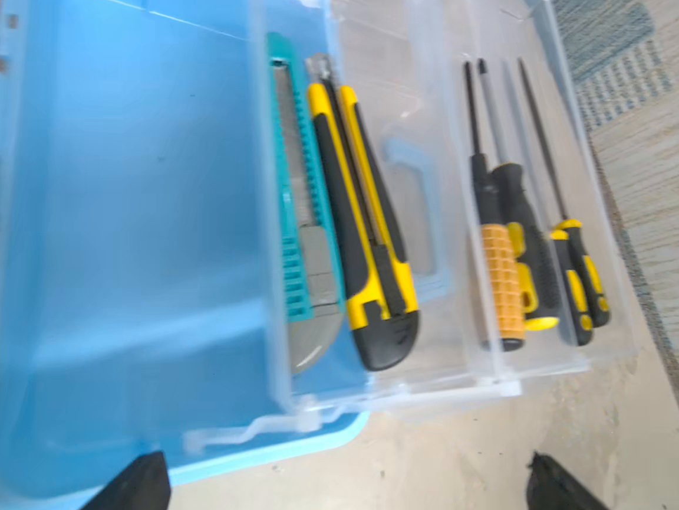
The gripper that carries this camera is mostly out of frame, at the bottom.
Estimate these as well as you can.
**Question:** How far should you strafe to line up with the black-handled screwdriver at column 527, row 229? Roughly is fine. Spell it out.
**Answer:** Four inches right

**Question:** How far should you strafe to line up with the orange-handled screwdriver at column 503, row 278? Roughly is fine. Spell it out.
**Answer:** Three inches right

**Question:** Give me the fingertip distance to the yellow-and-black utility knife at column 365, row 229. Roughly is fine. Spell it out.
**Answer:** Five inches

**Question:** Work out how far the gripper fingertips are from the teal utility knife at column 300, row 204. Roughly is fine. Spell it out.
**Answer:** Five inches

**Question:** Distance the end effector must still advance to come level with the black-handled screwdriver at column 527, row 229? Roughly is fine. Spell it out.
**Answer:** Five inches

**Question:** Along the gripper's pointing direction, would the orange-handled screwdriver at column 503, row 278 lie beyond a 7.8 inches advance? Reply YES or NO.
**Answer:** NO

